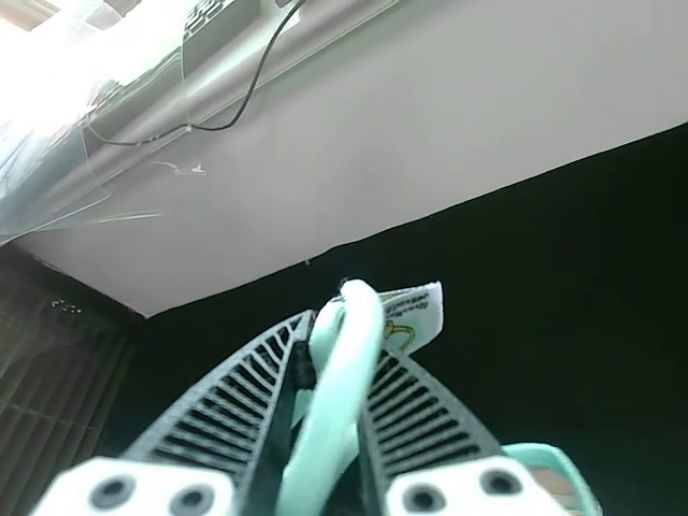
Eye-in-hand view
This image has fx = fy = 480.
[request] Quick one: depth of point x=199, y=499, in cm?
[reply] 7.5 cm.
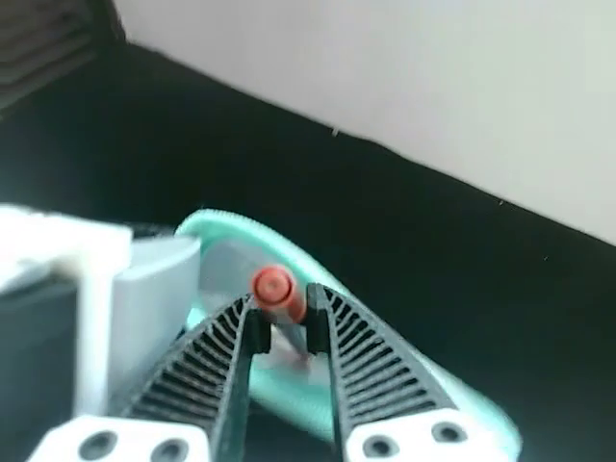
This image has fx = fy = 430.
[request] Quick one: depth of point x=39, y=168, in cm?
[reply] 46.1 cm.
